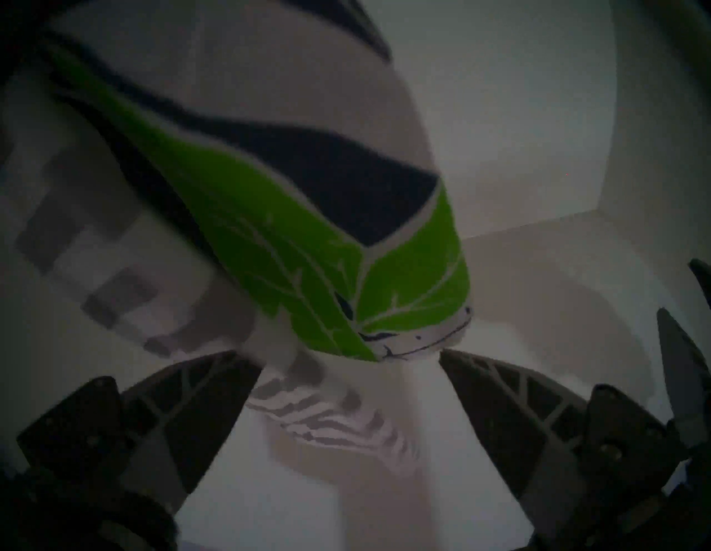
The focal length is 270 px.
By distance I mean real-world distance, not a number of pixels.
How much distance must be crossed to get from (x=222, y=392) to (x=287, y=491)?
1.198 ft

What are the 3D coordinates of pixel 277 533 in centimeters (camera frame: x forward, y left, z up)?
(29.4, 10.0, -34.1)

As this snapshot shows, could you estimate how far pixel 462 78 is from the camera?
362 millimetres

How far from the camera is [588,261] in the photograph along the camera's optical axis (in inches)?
17.46

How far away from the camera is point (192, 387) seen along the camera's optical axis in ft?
0.25

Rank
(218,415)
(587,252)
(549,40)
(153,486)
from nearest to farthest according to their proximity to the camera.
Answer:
(153,486)
(218,415)
(549,40)
(587,252)

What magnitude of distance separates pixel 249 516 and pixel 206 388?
40.2 cm

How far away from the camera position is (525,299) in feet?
1.43

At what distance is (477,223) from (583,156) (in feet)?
0.79

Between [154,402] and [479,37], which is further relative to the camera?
[479,37]

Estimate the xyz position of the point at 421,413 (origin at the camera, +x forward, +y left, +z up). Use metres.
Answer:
(0.363, -0.094, -0.194)

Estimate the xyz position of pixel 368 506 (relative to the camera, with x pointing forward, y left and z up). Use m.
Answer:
(0.297, -0.018, -0.289)

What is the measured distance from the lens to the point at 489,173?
47.1cm

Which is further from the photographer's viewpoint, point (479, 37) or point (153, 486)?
point (479, 37)

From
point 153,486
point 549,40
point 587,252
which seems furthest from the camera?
point 587,252

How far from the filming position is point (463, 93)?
377 millimetres

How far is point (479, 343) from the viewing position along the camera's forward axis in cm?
40.9

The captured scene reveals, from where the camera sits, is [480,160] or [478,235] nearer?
[480,160]

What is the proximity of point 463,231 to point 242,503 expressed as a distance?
621mm

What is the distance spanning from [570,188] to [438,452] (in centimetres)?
54.7

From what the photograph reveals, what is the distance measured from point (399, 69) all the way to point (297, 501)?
24.20 inches

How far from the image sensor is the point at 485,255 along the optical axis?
1.730ft

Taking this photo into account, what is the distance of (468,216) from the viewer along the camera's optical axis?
53.5 centimetres
